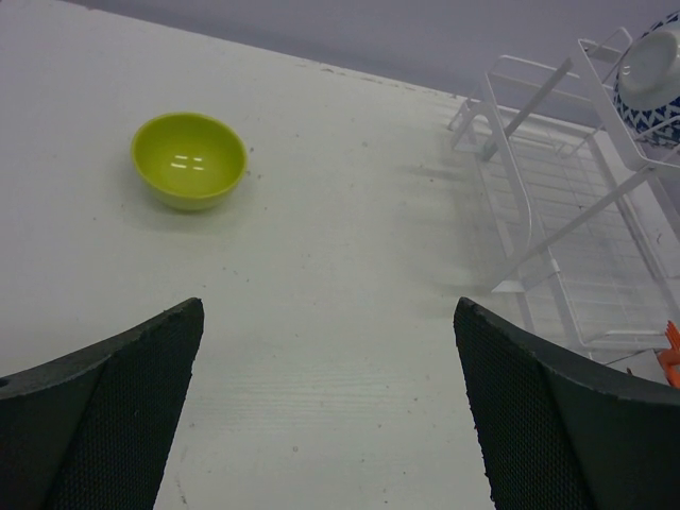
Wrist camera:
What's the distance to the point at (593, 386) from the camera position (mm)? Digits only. 72
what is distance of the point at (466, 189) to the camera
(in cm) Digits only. 61.3
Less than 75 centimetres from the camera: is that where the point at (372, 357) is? yes
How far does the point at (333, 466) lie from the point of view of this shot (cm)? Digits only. 37.2
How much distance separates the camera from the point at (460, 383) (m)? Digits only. 0.456
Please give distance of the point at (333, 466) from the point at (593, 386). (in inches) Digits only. 13.7
